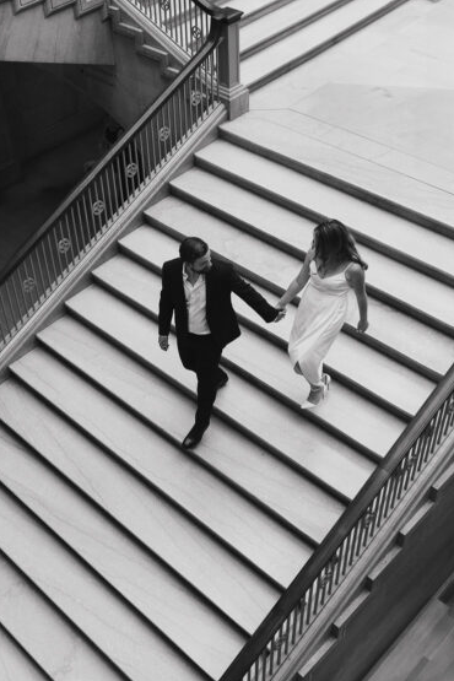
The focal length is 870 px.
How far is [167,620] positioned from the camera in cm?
669

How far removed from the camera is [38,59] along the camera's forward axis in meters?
9.68

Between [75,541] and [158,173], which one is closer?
[75,541]

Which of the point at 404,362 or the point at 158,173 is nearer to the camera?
the point at 404,362

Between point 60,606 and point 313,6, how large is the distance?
7722mm

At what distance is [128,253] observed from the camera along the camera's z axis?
8824mm

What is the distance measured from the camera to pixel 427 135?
356 inches

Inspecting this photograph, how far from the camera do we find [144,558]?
7082 mm

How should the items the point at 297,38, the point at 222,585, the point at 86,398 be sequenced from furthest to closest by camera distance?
1. the point at 297,38
2. the point at 86,398
3. the point at 222,585

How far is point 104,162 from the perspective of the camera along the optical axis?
8.20 meters

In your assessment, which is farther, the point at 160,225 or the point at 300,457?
the point at 160,225

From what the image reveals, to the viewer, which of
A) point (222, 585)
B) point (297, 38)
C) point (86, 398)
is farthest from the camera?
point (297, 38)

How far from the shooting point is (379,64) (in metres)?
10.2

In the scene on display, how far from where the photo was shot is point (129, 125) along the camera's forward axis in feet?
36.7

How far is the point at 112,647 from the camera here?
6695 mm

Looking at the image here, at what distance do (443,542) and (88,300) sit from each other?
4.02m

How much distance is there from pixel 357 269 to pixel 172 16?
4.84 meters

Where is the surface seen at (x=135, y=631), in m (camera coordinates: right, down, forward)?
(-0.71, 2.23, 6.77)

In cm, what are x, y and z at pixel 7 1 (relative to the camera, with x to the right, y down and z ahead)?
(-236, -367, 904)

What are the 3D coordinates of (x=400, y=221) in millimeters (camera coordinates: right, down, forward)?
(1615, -1120, 8203)

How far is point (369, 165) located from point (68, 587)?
4879 millimetres

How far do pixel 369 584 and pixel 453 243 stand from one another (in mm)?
3113

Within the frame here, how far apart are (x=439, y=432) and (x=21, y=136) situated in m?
10.4
